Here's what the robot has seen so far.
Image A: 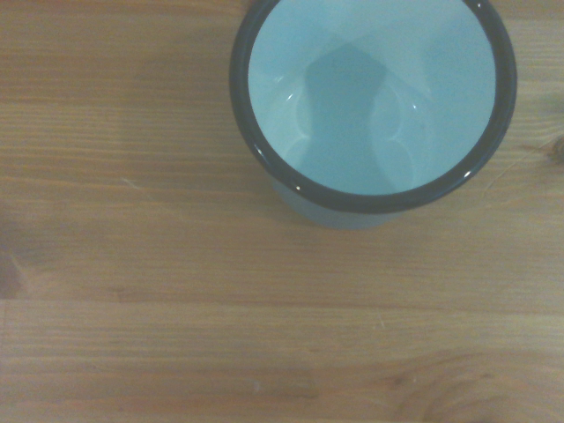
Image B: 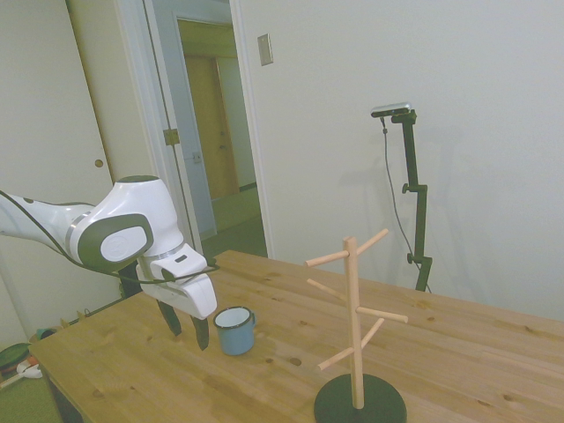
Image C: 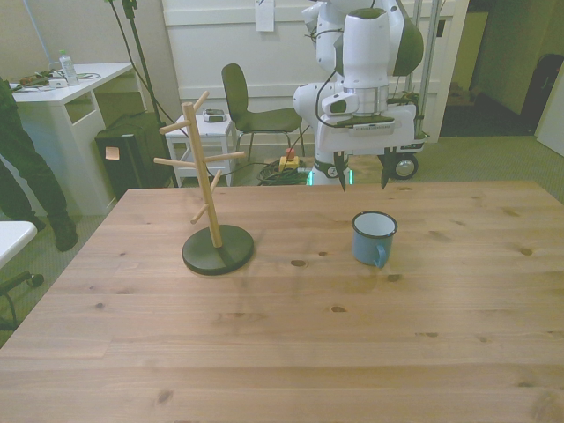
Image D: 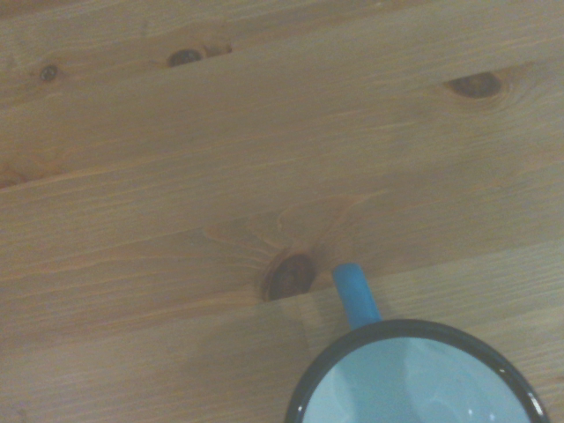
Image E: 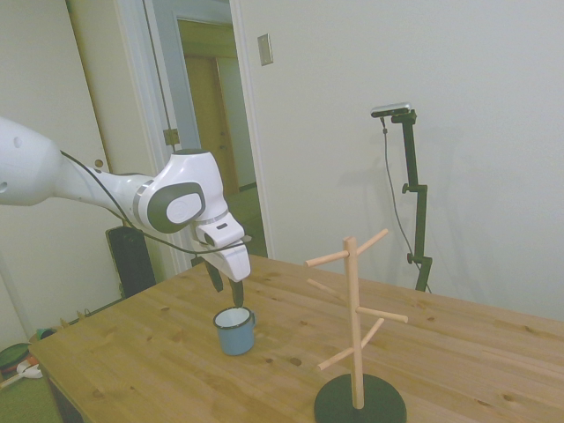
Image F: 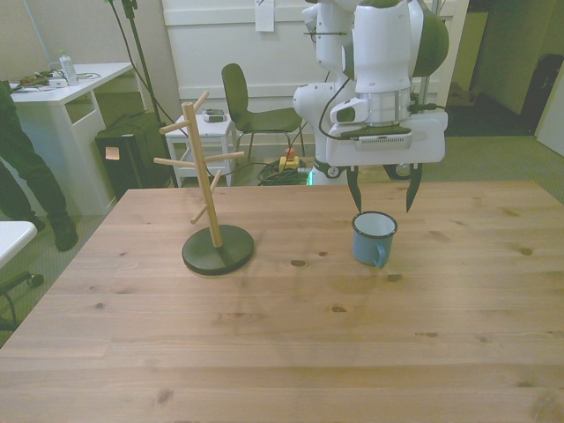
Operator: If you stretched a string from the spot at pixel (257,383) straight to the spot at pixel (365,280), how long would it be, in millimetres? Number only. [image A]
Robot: 65
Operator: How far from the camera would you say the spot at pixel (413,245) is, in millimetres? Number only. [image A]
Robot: 240
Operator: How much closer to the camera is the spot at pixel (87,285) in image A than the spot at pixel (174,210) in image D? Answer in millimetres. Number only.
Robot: 45
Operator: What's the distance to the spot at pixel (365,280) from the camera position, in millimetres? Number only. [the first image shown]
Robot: 238
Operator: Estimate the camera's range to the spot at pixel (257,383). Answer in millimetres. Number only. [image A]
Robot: 233
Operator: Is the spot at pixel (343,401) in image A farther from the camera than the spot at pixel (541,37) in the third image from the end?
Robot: No.
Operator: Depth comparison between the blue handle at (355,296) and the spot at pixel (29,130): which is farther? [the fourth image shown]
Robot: spot at pixel (29,130)
